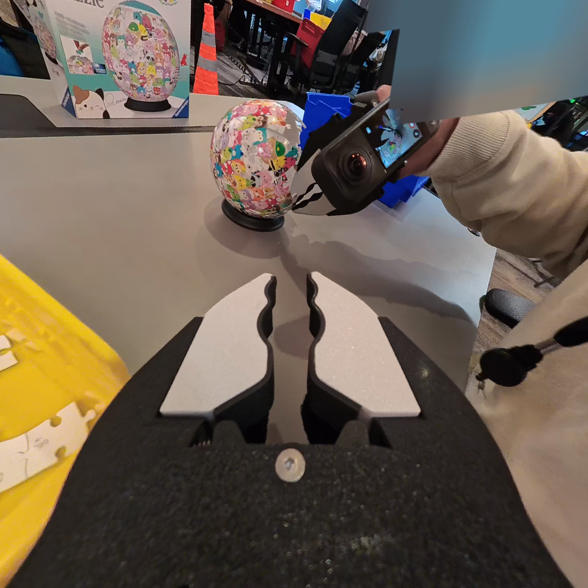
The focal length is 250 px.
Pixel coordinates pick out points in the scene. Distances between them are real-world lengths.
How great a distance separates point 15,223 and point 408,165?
0.389 metres

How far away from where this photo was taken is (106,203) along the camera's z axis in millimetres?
279

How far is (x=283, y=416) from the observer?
0.199 metres

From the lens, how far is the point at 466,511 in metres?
0.043

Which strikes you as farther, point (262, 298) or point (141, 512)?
point (262, 298)

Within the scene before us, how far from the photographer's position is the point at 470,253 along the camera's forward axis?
20.46 inches

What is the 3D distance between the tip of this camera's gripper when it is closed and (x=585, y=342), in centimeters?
19.4

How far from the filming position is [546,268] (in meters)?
0.352

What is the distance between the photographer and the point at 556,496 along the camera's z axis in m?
0.174

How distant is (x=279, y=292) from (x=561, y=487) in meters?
0.269

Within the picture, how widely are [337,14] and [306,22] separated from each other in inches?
12.71

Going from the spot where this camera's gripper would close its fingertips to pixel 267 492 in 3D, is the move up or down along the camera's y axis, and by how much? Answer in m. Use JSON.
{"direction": "down", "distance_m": 0.046}

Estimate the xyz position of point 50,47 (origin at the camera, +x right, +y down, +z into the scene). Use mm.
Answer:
(-308, -312, 312)

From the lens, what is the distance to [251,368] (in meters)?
0.074

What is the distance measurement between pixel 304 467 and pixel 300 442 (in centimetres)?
16.3

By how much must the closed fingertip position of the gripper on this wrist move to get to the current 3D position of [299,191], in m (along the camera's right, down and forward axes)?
(0.007, -0.111, 0.146)

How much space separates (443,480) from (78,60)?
1.772ft

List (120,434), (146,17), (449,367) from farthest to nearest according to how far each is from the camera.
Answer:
(146,17) > (449,367) > (120,434)

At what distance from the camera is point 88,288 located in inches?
8.35

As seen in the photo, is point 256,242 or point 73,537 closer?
point 73,537

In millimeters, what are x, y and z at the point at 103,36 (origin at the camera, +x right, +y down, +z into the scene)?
(-253, -342, 327)

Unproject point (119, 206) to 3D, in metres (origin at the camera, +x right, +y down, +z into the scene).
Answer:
(-0.200, -0.100, 0.282)

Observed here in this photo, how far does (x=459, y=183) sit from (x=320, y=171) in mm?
228

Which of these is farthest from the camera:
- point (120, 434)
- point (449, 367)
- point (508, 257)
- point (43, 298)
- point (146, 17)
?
point (508, 257)

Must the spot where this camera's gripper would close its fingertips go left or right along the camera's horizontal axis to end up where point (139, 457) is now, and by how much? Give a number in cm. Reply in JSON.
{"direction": "left", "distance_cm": 3.2}

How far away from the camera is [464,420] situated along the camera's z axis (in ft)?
0.199

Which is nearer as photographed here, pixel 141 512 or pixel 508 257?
pixel 141 512
